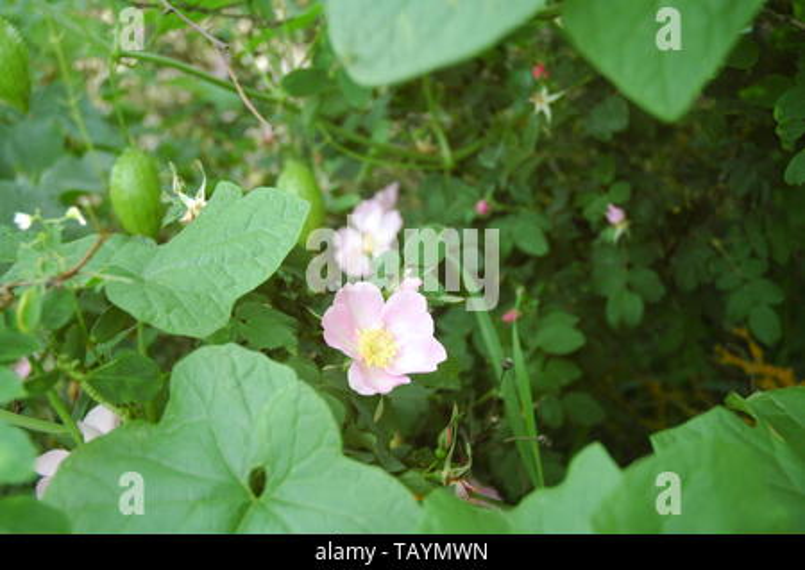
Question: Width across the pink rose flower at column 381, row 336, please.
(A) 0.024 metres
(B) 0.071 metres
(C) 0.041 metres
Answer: (C)

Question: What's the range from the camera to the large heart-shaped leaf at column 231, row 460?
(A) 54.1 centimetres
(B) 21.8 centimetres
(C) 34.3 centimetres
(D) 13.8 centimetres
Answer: (C)

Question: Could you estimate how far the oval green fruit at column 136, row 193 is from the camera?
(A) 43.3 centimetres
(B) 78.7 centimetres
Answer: (A)

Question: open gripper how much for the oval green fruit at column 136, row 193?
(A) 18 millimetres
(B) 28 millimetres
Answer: (A)

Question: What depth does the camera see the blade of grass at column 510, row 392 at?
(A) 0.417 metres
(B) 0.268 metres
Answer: (A)

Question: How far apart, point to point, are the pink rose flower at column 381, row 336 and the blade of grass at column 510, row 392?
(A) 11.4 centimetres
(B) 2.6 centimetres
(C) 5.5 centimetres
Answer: (C)

